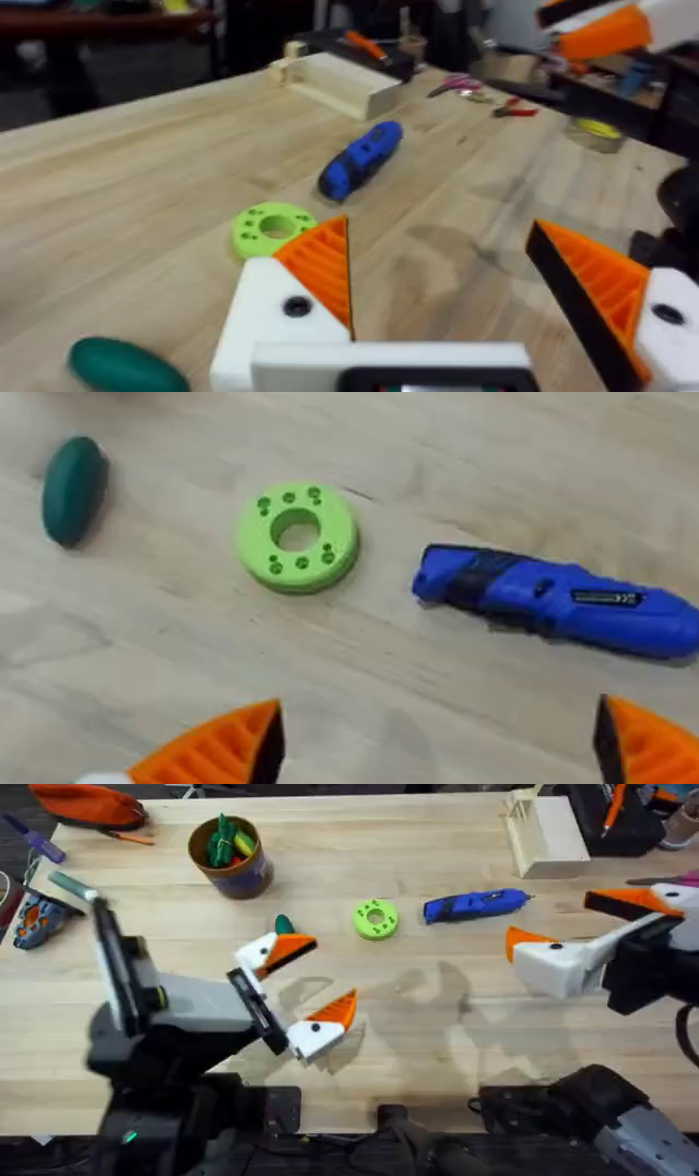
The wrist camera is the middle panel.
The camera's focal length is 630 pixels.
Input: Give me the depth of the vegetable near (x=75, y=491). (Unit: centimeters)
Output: 47.8 cm
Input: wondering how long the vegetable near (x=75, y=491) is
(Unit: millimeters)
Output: 88 mm
